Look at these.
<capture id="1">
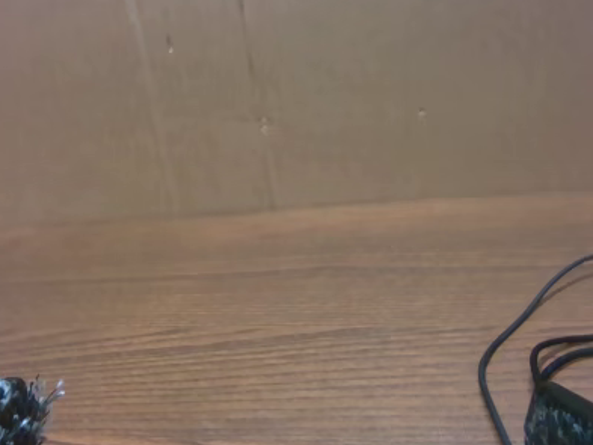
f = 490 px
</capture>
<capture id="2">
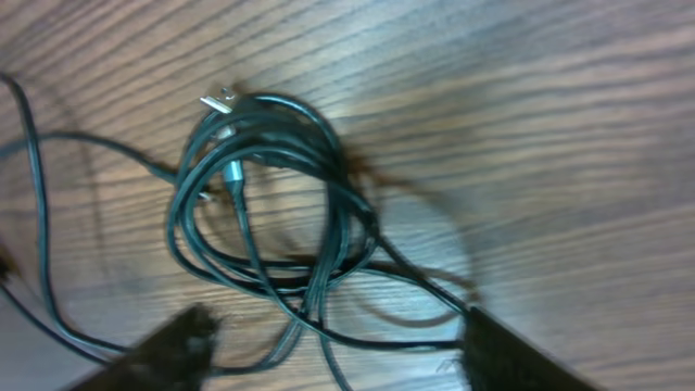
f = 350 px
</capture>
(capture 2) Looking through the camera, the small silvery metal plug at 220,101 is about 17.8 cm away.
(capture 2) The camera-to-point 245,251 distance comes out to 21.2 cm.
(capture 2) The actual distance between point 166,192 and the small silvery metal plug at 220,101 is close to 7.1 cm.
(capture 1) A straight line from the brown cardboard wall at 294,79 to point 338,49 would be 6.2 cm long.
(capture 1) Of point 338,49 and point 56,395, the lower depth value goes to point 56,395.
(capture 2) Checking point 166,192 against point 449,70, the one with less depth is point 449,70.
